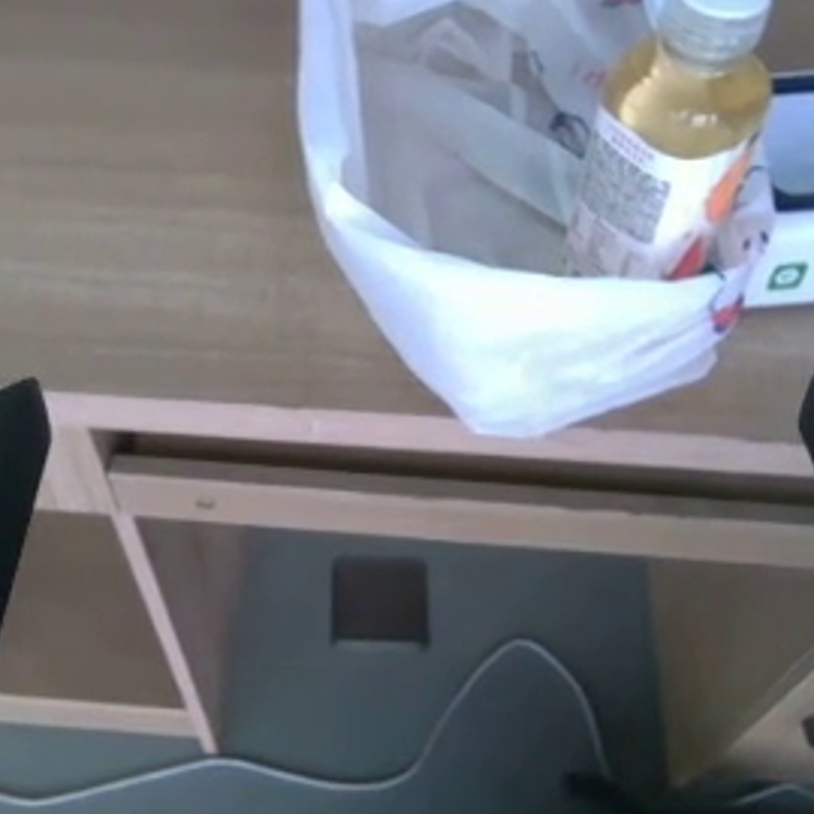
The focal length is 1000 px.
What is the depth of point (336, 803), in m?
0.979
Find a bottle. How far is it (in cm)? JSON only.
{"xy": [685, 88], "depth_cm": 37.2}
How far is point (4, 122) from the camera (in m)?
0.557
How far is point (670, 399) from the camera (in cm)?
45.4
